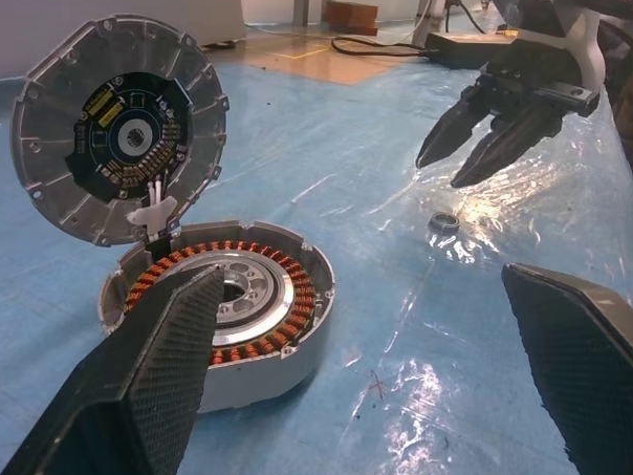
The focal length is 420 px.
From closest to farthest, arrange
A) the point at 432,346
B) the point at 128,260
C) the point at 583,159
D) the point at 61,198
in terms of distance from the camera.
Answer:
the point at 61,198 < the point at 128,260 < the point at 432,346 < the point at 583,159

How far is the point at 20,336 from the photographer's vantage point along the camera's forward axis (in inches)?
7.12

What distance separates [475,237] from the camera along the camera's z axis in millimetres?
280

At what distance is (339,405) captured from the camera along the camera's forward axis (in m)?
0.168

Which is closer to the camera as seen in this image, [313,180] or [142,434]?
[142,434]

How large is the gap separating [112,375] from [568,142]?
539mm

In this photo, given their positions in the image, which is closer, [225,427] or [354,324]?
[225,427]

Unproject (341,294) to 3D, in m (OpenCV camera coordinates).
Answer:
(0.014, 0.031, 0.224)

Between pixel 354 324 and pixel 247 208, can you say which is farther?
pixel 247 208

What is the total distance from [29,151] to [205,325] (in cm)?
9.5

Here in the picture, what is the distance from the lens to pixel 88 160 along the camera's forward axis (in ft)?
0.505

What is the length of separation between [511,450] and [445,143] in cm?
18.6

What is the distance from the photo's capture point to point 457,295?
0.232m

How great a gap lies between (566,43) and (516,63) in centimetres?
2.8

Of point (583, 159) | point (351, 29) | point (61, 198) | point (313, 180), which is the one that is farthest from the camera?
point (351, 29)

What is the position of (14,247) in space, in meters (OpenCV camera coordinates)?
(-0.175, 0.006, 0.234)

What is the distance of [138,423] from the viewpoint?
0.201 feet

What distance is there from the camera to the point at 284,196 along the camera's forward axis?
12.08 inches

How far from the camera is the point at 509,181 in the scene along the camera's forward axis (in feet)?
1.184

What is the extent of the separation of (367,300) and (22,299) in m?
0.174

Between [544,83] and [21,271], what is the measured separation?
31.7 cm

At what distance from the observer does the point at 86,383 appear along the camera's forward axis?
6.1 cm

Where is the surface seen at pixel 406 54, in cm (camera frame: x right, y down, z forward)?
(18.4, -37.6, 83.8)
